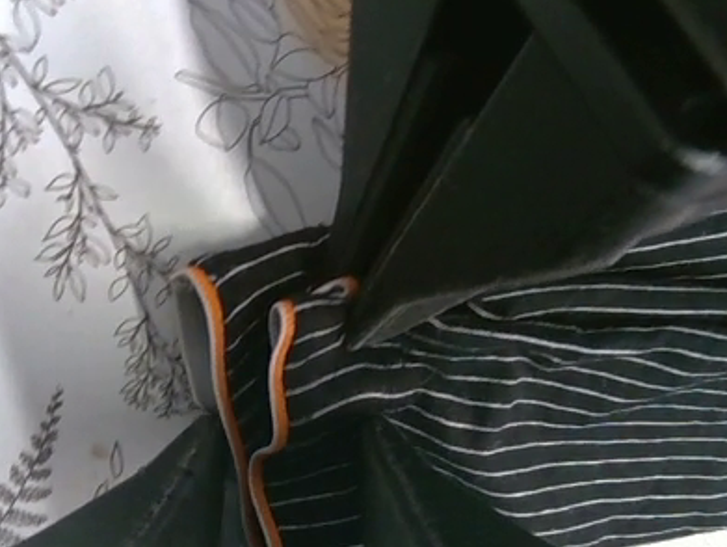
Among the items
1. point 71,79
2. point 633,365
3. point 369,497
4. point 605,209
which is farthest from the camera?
point 633,365

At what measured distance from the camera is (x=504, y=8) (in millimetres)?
90

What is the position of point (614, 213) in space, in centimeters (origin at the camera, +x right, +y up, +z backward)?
(2.2, 0.5, -6.9)

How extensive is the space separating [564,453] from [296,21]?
0.109 m

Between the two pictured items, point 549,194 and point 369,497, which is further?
point 369,497

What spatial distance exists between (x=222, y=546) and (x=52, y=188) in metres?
0.076

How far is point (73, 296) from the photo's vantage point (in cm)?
13.2

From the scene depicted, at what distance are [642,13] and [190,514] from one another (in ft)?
0.237

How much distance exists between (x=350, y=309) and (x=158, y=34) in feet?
0.193

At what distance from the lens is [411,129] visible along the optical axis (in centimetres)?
10.3

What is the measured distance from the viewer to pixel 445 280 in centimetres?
10.1

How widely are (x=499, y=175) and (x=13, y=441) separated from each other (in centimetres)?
10.6

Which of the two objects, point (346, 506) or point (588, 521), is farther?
point (588, 521)

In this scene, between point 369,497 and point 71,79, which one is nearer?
point 369,497

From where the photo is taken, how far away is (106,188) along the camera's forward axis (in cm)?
13.0

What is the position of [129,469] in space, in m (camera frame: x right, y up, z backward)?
(-0.048, -0.040, -0.144)

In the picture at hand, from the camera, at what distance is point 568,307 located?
5.95 inches

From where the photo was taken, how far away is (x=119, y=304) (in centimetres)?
13.6

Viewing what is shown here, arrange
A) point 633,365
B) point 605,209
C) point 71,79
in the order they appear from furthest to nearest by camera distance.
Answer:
point 633,365
point 71,79
point 605,209

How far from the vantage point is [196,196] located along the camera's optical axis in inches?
5.40

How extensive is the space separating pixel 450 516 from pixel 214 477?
1.46 inches

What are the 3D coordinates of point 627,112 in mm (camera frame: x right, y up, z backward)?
(22, 13, -64)

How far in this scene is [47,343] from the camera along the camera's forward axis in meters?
0.132
